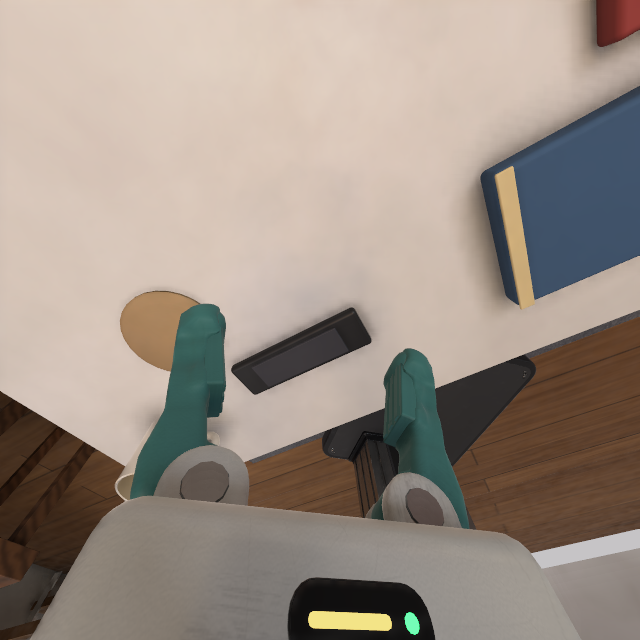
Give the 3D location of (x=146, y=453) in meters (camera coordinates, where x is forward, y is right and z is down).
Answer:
(0.060, -0.038, 0.029)

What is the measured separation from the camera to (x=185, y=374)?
0.081 meters

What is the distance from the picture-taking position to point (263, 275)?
303 millimetres

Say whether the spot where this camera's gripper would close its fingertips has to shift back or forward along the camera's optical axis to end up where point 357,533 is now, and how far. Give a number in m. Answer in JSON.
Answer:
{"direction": "back", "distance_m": 0.079}

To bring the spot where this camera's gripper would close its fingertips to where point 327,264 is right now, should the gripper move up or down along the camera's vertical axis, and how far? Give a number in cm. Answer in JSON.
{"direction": "up", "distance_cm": 7.2}

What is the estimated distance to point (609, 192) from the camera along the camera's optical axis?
244mm

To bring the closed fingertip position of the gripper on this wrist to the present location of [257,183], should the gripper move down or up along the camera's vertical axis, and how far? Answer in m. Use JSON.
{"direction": "up", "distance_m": 0.139}

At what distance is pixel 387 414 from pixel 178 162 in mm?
271

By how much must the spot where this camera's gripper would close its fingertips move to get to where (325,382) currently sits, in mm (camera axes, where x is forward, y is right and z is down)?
(266, 12, 76)

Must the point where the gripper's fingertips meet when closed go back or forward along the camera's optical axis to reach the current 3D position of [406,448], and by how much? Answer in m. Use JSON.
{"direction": "back", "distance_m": 0.034}

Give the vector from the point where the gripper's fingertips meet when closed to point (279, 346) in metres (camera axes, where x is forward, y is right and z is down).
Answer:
(0.217, -0.046, 0.021)

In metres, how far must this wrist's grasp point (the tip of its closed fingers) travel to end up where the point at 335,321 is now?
0.200

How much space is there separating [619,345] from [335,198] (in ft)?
4.042

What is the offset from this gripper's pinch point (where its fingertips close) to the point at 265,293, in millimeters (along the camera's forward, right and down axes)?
(192, -58, -42)

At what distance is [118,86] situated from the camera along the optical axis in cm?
21.7

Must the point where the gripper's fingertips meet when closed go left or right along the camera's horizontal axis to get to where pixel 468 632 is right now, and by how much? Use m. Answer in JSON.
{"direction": "right", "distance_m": 0.024}

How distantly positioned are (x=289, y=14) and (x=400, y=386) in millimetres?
270

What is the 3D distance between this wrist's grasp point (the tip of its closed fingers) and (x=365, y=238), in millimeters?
196

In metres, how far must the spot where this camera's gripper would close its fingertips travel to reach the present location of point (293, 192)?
0.193

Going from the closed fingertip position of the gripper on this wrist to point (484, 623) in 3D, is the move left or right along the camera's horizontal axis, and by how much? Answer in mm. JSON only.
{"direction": "right", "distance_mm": 27}
